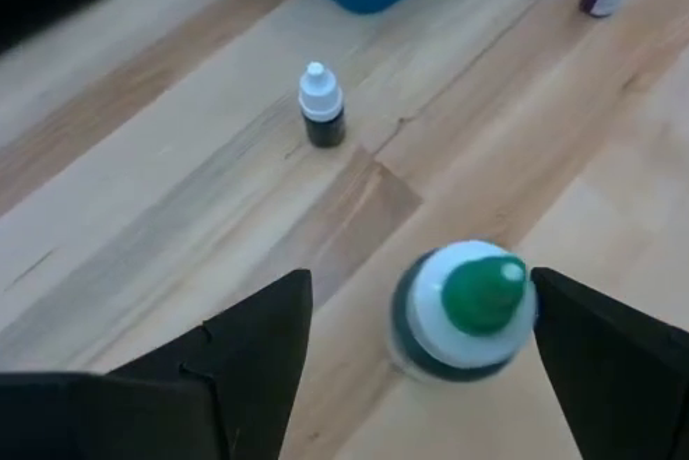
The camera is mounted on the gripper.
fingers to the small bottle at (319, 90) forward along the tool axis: 9 centimetres.
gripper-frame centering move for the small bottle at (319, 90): Left by 4 centimetres; up by 4 centimetres.
